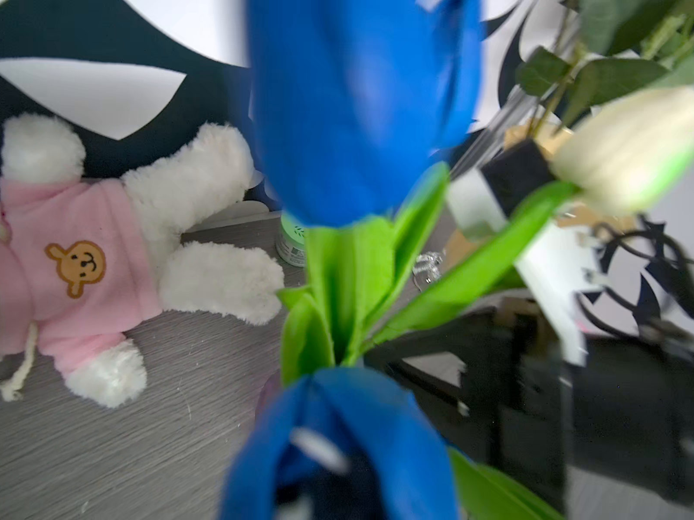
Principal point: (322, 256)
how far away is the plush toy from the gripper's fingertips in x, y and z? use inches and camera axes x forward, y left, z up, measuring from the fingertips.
[4.5, 8.1, 1.5]

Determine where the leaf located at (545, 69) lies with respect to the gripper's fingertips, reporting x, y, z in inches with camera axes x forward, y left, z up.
[4.9, -6.4, 7.0]

